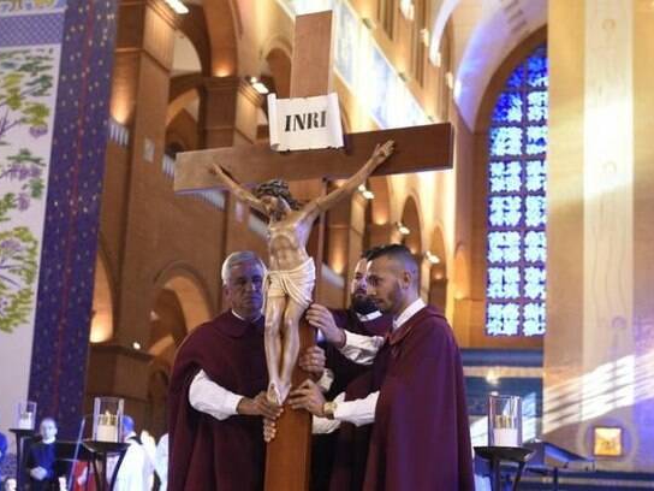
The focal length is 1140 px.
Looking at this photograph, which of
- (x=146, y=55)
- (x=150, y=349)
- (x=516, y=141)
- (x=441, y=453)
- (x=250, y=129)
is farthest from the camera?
(x=516, y=141)

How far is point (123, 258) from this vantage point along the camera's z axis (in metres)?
15.2

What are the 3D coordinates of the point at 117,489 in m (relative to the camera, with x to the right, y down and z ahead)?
(-2.13, 2.47, 11.58)

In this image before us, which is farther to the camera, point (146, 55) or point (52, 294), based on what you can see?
point (146, 55)

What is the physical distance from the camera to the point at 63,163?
13.6m

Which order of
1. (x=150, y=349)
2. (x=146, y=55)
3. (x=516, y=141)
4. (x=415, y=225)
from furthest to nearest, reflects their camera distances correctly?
(x=516, y=141), (x=415, y=225), (x=150, y=349), (x=146, y=55)

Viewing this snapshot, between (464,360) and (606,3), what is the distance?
42.1 ft

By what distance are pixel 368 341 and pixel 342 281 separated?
62.4ft

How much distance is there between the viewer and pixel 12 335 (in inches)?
524

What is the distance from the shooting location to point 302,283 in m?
4.46

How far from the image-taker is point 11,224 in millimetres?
13574

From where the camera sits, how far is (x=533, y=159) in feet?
111

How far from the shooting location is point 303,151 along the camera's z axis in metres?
4.85

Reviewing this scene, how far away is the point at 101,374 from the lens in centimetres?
1486

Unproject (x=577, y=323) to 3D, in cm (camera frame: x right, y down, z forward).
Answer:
(366, 113, 1672)

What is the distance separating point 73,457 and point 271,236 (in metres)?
6.43

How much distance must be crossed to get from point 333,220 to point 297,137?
61.6 feet

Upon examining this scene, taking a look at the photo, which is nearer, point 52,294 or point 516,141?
point 52,294

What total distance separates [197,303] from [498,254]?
17556 millimetres

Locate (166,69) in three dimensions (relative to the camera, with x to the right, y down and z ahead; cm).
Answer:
(-232, -254, 1646)

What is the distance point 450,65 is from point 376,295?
29.0 meters

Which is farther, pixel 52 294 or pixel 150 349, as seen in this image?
pixel 150 349

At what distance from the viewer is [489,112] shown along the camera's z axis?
1369 inches
